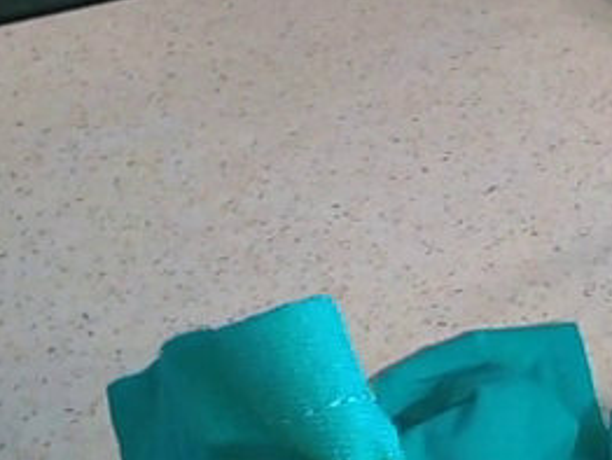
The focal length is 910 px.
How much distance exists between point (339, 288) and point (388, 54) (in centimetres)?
22.7

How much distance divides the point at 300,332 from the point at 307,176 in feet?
1.67

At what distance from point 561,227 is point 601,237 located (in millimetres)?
27

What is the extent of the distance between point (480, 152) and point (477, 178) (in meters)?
0.03

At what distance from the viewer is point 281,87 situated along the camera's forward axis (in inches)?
25.58

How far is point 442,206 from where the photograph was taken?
590mm

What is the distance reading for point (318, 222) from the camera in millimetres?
571

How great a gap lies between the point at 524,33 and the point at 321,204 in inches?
10.27

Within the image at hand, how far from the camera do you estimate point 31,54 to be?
0.65 m

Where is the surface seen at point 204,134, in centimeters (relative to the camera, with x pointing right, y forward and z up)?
(-6.8, 61.2, 6.5)

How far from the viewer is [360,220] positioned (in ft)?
1.89

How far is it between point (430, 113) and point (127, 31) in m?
0.23

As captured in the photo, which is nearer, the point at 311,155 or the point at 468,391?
the point at 468,391

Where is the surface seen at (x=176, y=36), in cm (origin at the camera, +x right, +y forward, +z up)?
(-9.6, 67.5, 14.5)

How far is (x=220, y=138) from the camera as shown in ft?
2.00

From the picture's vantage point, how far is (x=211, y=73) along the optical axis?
0.65m

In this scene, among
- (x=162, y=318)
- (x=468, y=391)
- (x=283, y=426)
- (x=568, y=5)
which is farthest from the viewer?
(x=568, y=5)

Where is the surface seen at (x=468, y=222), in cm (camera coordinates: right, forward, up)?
(10.5, 58.3, 0.5)

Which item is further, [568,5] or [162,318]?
[568,5]

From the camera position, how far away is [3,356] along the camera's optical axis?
48.9cm

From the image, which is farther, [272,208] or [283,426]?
[272,208]

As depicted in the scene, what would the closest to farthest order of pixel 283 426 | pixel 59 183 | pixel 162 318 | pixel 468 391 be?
pixel 283 426 → pixel 468 391 → pixel 162 318 → pixel 59 183

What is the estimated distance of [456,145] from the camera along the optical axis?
628mm
